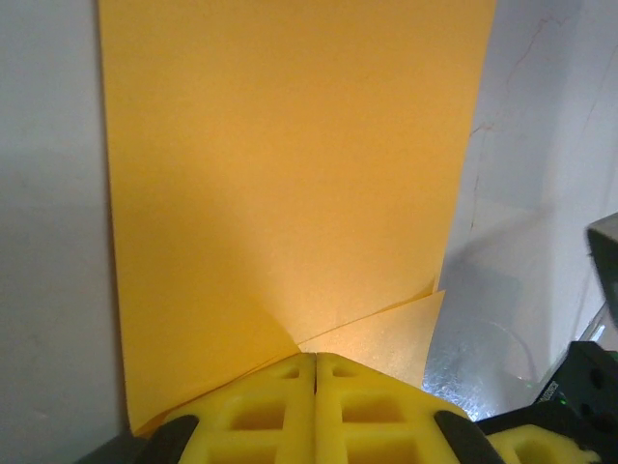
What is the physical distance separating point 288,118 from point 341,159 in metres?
0.02

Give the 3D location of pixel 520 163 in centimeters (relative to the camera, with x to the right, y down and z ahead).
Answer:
(8.8, -2.8, 15.7)

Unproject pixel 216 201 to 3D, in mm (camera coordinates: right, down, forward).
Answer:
(-16, -5, 65)

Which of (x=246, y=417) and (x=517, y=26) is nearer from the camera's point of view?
(x=246, y=417)

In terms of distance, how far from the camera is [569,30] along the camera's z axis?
0.511 ft

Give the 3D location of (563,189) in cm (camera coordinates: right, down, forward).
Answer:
(14.3, -2.3, 21.2)

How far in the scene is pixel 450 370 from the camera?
164mm

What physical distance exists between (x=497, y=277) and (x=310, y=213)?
130 millimetres

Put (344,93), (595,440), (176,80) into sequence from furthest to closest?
1. (595,440)
2. (344,93)
3. (176,80)

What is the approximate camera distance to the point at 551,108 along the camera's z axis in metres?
0.17

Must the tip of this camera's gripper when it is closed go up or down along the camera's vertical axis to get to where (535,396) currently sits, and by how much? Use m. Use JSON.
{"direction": "down", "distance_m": 0.109}

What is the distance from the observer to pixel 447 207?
4.80 inches

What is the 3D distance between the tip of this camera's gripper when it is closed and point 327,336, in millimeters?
9

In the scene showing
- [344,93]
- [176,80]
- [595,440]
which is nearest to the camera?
[176,80]

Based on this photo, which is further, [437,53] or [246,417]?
[437,53]

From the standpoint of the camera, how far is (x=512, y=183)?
0.511ft

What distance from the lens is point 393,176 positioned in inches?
3.84

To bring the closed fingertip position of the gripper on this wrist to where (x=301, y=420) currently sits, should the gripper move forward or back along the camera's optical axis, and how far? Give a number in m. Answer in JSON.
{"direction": "back", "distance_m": 0.032}

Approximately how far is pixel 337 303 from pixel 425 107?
0.182 feet

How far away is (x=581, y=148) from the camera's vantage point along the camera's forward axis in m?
0.22

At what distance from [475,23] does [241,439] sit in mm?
117

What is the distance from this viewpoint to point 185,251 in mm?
63

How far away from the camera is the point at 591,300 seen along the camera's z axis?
0.40 m

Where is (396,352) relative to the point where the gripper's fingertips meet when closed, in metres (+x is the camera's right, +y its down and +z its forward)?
(0.027, 0.005, 0.031)

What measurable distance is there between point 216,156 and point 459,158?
8.5cm

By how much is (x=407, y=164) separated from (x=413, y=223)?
0.062 feet

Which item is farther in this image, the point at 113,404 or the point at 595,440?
the point at 595,440
